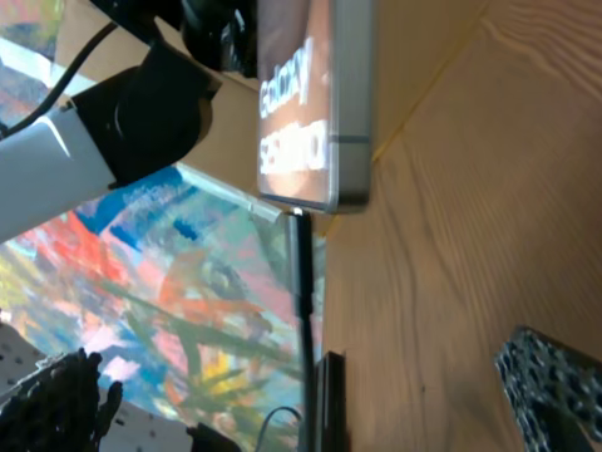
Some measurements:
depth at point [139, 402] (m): 1.330
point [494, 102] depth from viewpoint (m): 0.459
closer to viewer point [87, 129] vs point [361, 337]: point [87, 129]
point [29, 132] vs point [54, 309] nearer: point [29, 132]
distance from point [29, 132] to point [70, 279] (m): 0.974
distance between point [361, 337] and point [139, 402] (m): 1.120
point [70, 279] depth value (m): 1.051
